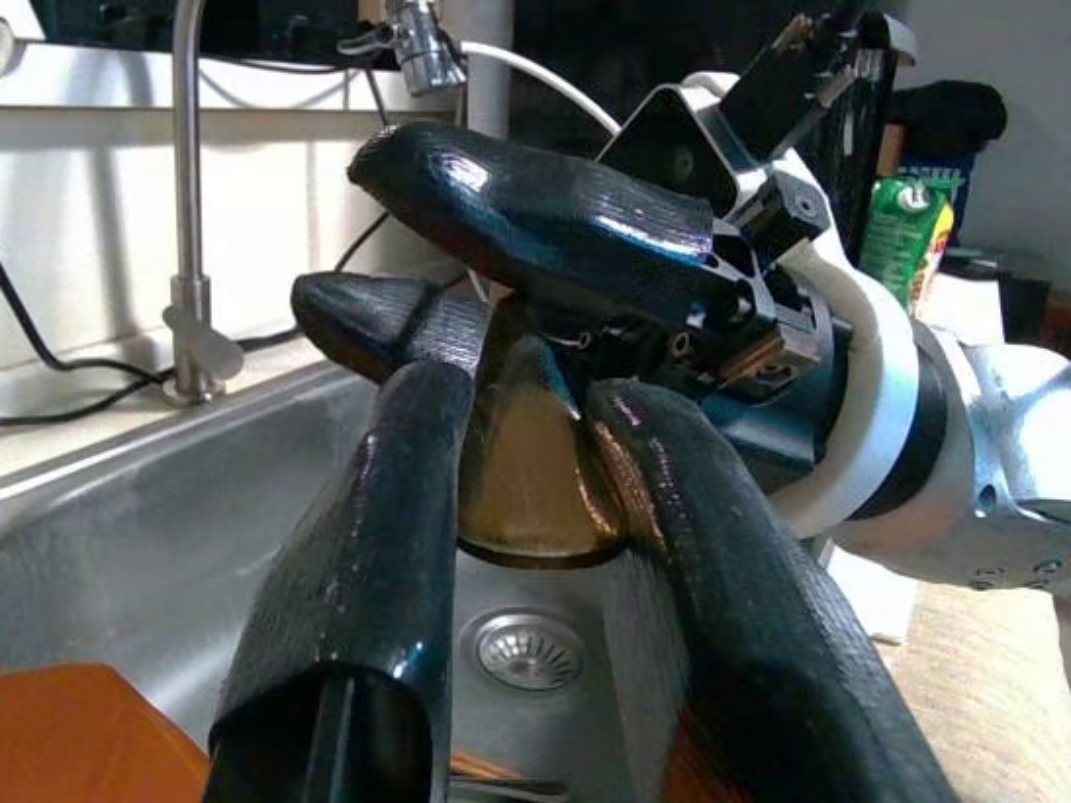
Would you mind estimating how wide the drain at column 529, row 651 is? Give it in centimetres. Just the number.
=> 8.4
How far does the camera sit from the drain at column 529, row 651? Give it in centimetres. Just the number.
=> 61.0
